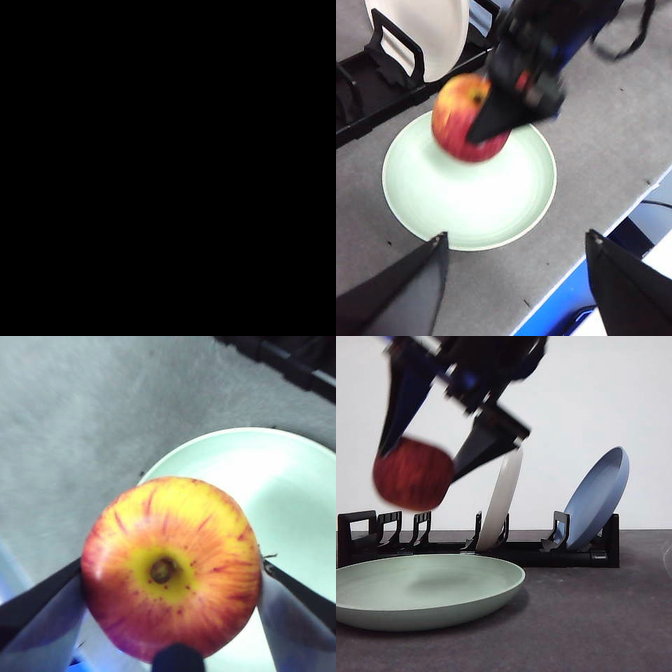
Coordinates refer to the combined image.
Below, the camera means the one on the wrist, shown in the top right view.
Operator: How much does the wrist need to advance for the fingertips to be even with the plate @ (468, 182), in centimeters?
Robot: 29.0 centimeters
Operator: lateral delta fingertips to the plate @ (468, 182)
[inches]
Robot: Left by 2.4 inches
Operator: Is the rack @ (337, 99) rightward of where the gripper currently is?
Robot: No
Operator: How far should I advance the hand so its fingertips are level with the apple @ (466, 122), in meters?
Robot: 0.175 meters
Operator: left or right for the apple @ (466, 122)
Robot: Left
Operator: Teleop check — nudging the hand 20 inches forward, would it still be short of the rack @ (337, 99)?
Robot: No
